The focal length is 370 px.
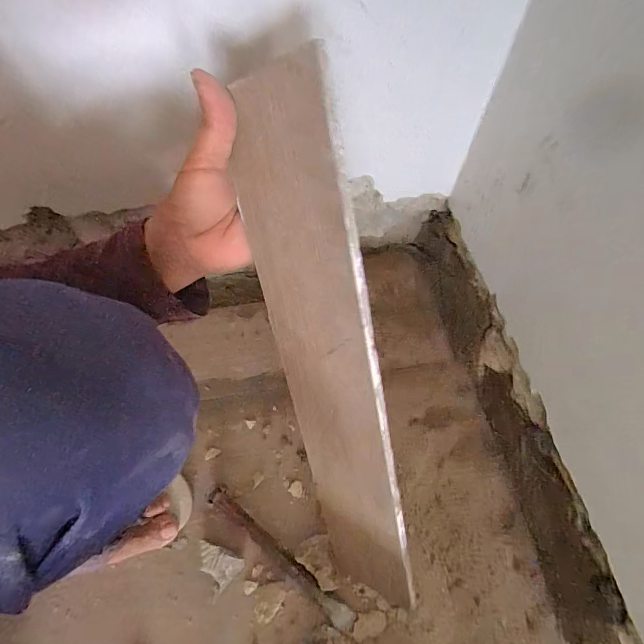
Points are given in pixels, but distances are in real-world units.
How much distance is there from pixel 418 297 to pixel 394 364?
0.411 ft

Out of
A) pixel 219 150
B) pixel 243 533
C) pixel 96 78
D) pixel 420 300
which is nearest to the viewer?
pixel 219 150

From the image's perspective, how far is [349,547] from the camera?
15.22 inches

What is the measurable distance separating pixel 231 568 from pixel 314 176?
1.367 feet

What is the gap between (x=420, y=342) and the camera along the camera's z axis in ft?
1.839

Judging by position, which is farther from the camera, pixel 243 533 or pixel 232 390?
pixel 232 390

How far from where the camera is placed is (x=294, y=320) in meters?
0.288

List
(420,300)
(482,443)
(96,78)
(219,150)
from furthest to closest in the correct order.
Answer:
(420,300) > (482,443) > (96,78) > (219,150)

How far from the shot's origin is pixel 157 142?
0.336m

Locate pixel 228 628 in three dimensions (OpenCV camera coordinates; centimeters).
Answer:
(-10.1, 33.0, 40.0)

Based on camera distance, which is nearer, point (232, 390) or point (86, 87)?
point (86, 87)

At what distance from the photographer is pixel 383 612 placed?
1.312 feet

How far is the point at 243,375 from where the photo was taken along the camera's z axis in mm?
535

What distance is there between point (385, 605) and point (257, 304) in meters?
0.417

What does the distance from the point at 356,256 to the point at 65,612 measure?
491mm

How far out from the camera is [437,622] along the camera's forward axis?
1.315ft

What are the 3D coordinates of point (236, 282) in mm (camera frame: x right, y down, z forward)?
(-142, -66, 614)

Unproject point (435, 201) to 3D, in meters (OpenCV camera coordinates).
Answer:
(0.162, -0.172, 0.529)

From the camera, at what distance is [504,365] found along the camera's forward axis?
463mm

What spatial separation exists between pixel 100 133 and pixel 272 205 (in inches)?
7.67

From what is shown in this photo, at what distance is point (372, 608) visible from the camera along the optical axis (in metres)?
0.401

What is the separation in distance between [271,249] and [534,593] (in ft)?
1.539
